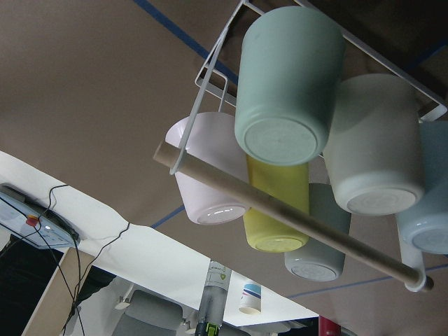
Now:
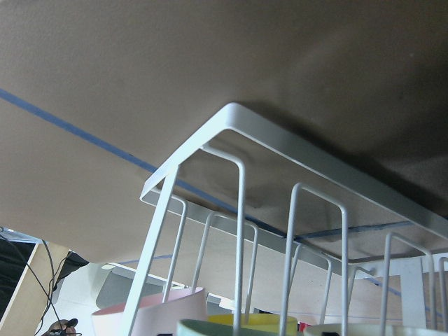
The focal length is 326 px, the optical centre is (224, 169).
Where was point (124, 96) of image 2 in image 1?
out of view
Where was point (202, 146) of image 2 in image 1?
[244, 1]
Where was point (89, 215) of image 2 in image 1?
[145, 136]
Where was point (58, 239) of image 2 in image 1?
[107, 189]
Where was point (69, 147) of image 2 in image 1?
[153, 39]
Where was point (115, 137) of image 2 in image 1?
[187, 21]
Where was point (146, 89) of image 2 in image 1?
out of view
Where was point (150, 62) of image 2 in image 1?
out of view
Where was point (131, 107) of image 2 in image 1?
out of view
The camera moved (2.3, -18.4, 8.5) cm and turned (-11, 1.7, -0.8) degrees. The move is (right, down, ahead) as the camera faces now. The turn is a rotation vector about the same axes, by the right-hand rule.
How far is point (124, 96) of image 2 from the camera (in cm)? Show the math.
Same point in image 1: out of view, so can't triangulate
Estimated depth ~ 16.2 cm
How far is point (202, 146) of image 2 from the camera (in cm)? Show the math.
Same point in image 1: (244, 1)
Lens distortion: small
Without the rotation = (244, 1) rotated by (11, -1.7, 0.8) degrees = (239, -87)
Disparity in y = -87 - 146 = -233 px
Pixels from centre = -87 - 169 = -256 px
Depth = (focal length * move down - pixels from centre * move ahead) / disparity = (326 * (-18.4) - (-256) * 8.5) / (-233) = (-5998.4 - (-2176)) / (-233) = -3822.4 / (-233) = 16.4 cm
